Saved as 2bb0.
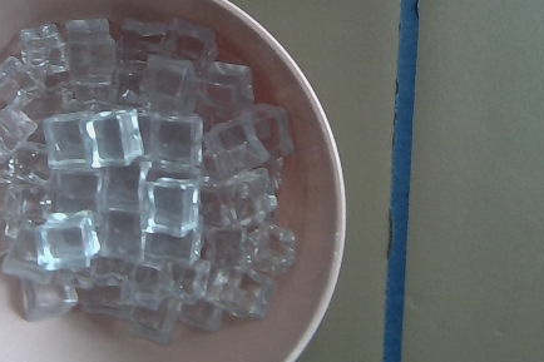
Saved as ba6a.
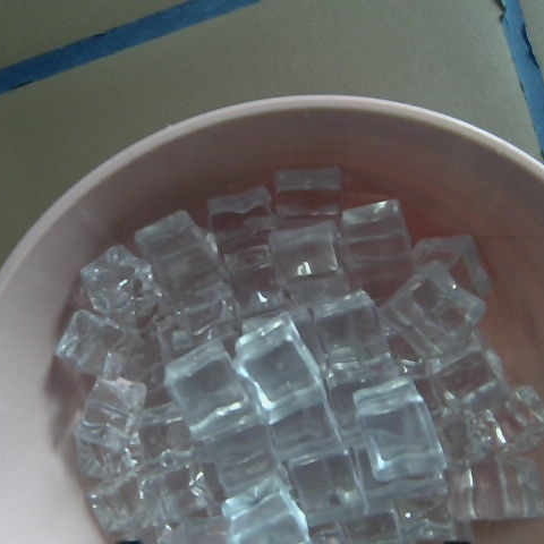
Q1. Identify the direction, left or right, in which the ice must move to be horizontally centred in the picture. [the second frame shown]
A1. left

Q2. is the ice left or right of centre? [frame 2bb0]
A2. left

